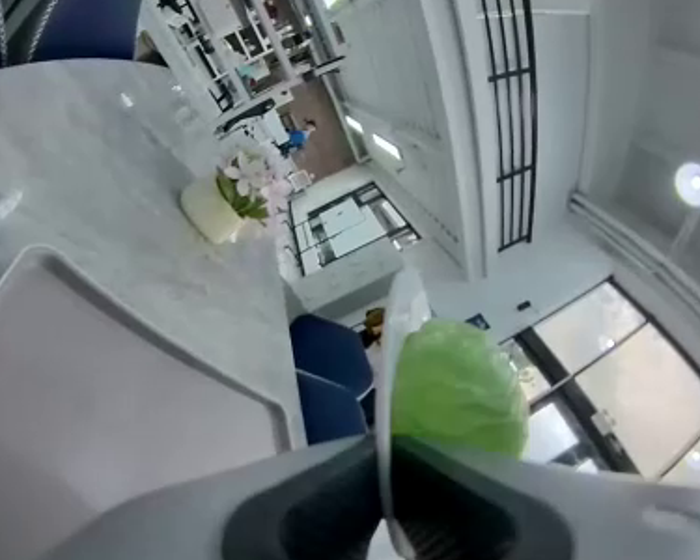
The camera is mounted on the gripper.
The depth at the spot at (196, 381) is 0.30 m.
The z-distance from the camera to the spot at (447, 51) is 2.16 m.
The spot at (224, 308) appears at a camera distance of 0.47 m.
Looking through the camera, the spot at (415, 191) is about 5.72 m away.
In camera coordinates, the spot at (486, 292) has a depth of 4.13 m.
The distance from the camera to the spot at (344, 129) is 7.13 m.
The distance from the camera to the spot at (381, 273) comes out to 4.55 m.
